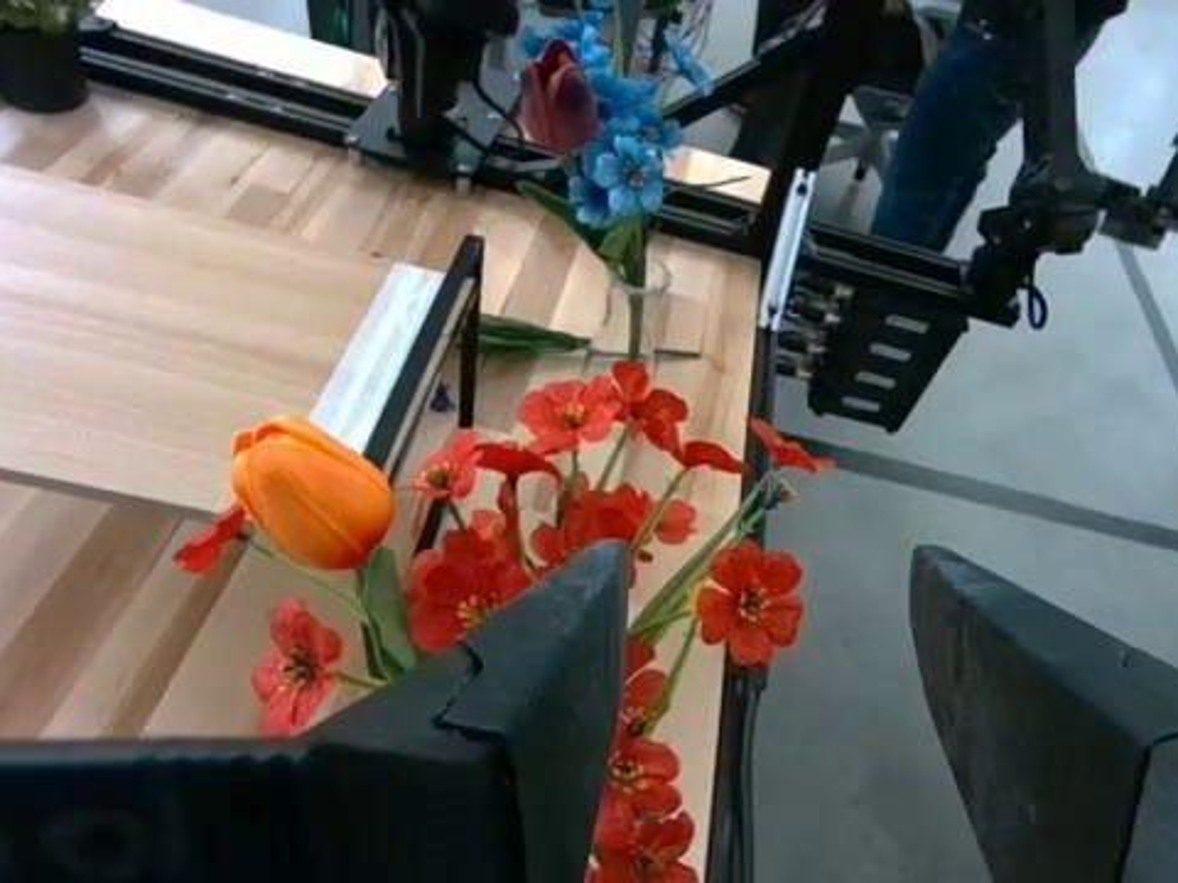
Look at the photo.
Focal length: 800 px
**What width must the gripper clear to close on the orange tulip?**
2.8 cm.

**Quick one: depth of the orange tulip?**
20.0 cm.

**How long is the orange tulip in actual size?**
4.3 cm.

